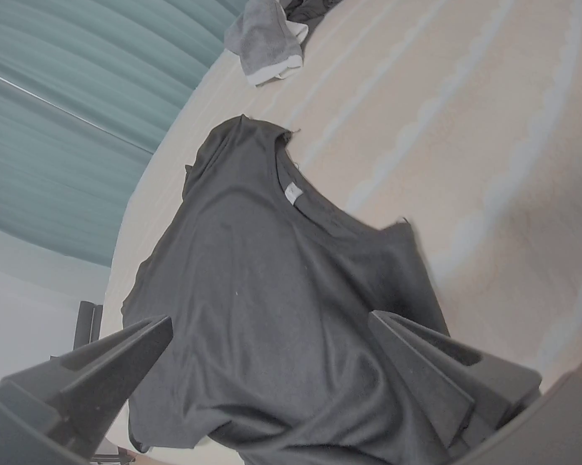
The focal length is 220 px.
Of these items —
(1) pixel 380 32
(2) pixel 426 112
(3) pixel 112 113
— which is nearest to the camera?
(2) pixel 426 112

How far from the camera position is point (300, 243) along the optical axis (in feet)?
0.580

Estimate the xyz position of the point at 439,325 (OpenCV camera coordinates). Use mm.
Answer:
(77, 49, 97)

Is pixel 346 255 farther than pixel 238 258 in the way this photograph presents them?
No

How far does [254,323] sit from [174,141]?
85.7cm

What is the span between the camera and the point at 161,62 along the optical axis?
1004 mm

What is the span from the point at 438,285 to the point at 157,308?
394mm

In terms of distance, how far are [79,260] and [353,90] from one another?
9.738 feet

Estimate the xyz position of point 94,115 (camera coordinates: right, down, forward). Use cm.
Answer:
(-138.1, -81.0, 101.5)

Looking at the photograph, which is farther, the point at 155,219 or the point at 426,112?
the point at 155,219

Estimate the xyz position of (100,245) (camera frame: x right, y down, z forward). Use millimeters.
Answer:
(-2035, 195, 1803)

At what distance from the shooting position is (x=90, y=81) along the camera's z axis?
33.19 inches

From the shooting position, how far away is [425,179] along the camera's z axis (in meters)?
0.128

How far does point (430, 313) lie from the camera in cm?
10.1

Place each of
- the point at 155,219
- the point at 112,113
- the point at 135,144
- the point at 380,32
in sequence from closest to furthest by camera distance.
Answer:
the point at 380,32 → the point at 155,219 → the point at 112,113 → the point at 135,144

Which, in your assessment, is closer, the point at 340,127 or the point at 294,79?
the point at 340,127

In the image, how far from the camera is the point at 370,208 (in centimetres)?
15.1

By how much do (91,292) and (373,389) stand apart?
279.8cm

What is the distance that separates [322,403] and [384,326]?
8.2cm

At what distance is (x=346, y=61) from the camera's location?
0.692ft

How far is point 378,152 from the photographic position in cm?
15.8

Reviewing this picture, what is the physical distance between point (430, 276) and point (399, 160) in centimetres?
8.2

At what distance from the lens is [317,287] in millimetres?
153
